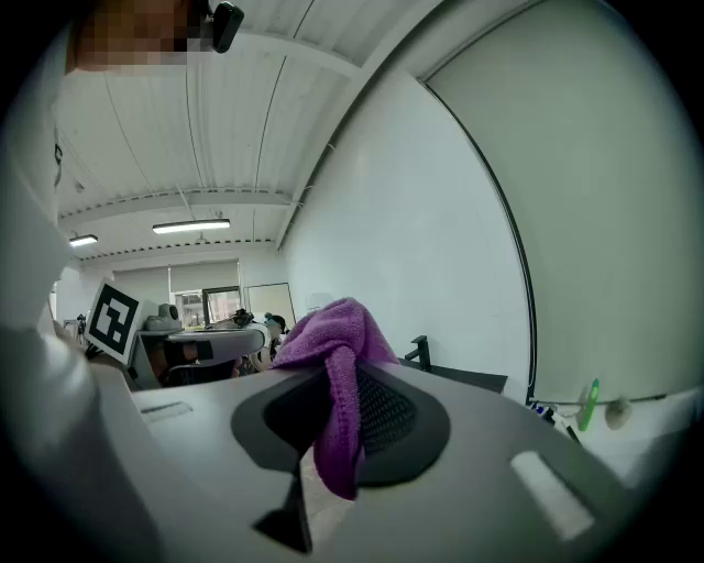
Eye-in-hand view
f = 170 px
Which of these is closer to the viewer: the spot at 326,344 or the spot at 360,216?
The spot at 326,344

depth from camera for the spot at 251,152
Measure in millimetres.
1471 mm

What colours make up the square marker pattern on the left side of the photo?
The square marker pattern is black and white.

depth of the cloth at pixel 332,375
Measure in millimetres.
85 mm

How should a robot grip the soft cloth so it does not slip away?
Pinch a thick fold of the fabric firmly and lift it slowly so it doesn't slip or snag.

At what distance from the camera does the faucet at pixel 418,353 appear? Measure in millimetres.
806 mm

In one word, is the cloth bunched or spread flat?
Bunched

